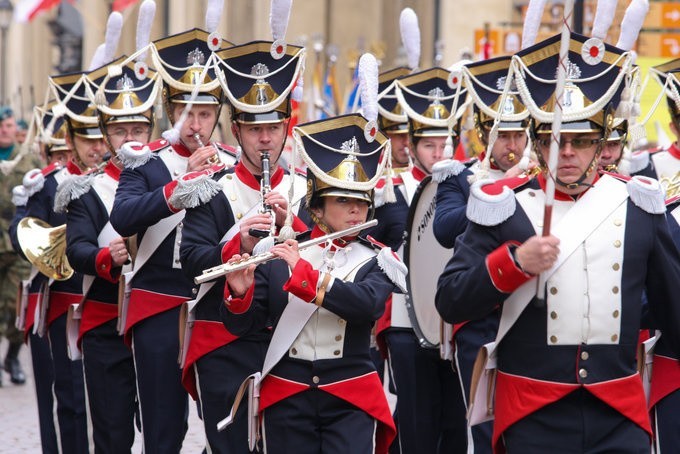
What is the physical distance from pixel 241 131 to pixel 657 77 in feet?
10.7

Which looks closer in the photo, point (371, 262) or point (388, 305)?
point (371, 262)

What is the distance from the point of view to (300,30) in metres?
68.2

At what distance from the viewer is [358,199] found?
12.8 meters

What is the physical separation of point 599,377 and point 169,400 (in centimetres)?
519

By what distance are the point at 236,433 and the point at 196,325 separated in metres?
0.60

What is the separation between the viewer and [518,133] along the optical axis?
1573 cm

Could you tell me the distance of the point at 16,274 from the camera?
28.9 metres

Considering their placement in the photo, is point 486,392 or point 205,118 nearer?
point 486,392

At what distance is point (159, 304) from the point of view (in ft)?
52.3

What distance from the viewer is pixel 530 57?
453 inches

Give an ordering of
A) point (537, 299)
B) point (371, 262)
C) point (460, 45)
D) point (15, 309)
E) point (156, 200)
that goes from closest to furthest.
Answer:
1. point (537, 299)
2. point (371, 262)
3. point (156, 200)
4. point (15, 309)
5. point (460, 45)

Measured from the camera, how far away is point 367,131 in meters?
13.1

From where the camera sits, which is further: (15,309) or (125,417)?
(15,309)

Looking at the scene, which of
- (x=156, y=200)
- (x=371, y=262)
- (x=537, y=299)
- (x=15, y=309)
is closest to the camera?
(x=537, y=299)

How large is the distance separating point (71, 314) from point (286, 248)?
5.79 metres

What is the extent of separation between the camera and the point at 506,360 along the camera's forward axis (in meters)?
11.3

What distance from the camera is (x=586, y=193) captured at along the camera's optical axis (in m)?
11.3

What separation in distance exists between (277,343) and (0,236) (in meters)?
15.9

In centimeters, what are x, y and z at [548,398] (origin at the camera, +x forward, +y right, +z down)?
(1104, 71, 59)

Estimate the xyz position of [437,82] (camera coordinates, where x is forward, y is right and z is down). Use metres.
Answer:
(18.44, 0.56, -0.83)

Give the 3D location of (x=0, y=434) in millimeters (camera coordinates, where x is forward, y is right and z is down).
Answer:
(22937, -2416, 1476)

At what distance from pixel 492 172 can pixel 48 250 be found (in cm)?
414
